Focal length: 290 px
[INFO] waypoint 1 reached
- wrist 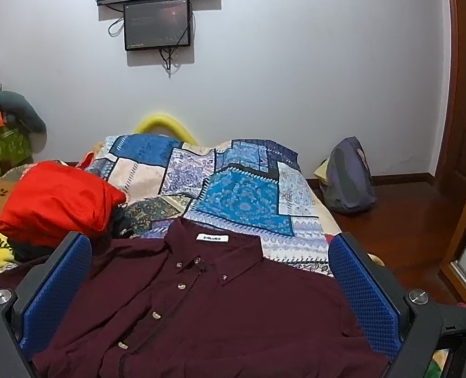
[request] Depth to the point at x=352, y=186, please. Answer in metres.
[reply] 1.58
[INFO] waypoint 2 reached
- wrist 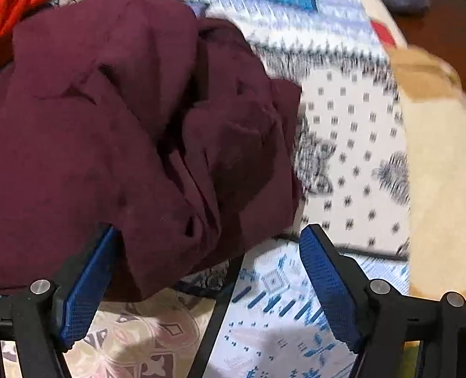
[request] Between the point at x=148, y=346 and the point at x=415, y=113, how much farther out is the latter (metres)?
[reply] 0.09
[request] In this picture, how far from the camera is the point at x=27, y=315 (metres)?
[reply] 0.06
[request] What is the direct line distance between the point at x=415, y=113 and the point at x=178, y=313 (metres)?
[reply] 0.25
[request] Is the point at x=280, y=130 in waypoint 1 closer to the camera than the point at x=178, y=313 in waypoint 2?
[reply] No
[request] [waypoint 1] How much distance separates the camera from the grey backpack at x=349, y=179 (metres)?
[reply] 1.60
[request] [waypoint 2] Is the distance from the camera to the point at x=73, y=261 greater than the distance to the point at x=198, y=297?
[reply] No
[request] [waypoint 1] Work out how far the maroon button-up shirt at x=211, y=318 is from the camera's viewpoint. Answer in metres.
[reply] 0.40
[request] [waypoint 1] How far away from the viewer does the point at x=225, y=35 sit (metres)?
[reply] 1.45
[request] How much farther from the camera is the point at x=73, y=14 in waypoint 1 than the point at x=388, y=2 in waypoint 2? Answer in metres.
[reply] 0.36
